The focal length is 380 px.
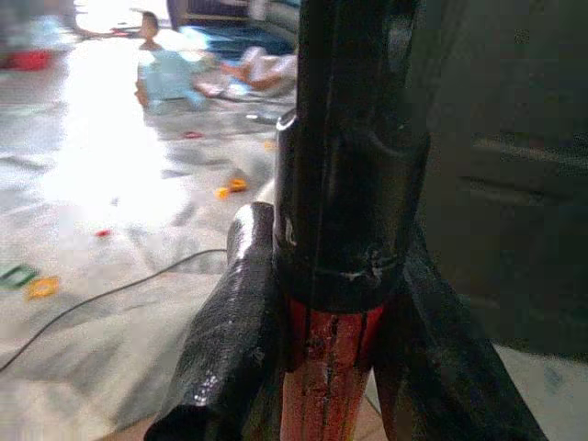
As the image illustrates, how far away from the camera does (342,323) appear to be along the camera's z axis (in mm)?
65

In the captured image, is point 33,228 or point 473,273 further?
point 33,228

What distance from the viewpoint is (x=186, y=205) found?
142.4 cm

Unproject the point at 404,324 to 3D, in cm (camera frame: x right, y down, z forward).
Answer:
(1.8, 1.7, 6.3)

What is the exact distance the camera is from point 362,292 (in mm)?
62

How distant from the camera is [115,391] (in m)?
0.860

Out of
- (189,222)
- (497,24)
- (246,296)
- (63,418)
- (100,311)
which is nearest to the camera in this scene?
(246,296)

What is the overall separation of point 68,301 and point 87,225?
0.333 metres

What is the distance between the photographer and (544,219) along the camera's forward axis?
0.821 meters

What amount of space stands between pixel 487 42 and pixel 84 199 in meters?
1.354

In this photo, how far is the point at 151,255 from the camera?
119.8 centimetres

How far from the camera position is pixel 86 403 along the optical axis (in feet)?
2.736

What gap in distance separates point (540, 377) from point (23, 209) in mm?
1710

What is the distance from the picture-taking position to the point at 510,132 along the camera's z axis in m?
0.717

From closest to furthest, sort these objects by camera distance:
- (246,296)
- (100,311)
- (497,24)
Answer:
1. (246,296)
2. (497,24)
3. (100,311)

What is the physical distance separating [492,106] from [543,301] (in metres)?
0.562

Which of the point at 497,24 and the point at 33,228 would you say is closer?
the point at 497,24

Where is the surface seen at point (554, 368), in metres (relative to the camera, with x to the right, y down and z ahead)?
(0.725, 0.416, 1.047)

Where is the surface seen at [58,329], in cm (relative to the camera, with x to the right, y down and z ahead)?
(-61.4, 28.0, 96.1)

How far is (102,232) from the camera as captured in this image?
4.114 feet

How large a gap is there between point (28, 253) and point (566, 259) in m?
1.481

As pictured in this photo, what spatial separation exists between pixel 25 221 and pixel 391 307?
1.505 m

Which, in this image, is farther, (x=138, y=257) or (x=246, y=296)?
(x=138, y=257)
